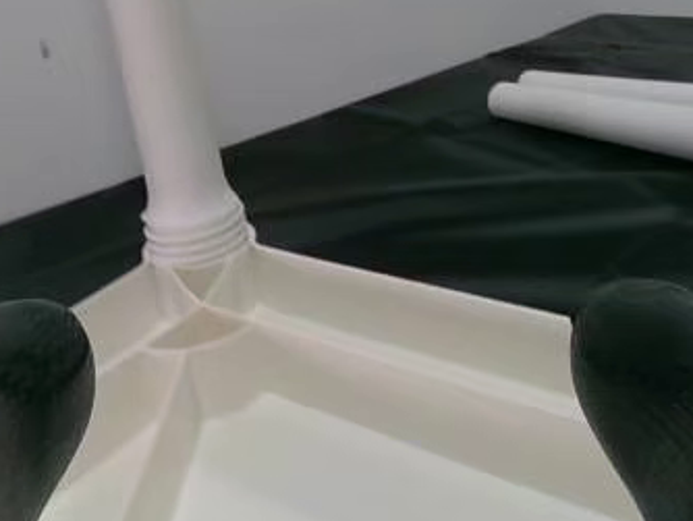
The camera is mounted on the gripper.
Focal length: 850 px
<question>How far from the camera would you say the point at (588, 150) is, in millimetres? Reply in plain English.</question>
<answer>The range from the camera to the point at (588, 150) is 559 mm.</answer>
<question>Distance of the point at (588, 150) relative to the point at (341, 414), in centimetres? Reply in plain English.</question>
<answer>The distance separating the point at (341, 414) and the point at (588, 150) is roughly 29.6 cm.</answer>
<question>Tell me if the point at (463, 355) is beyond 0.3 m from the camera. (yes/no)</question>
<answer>yes</answer>
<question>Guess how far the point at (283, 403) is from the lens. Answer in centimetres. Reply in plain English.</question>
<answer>The range from the camera to the point at (283, 403) is 35.2 cm.</answer>
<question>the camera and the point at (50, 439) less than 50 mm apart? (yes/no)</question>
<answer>no</answer>
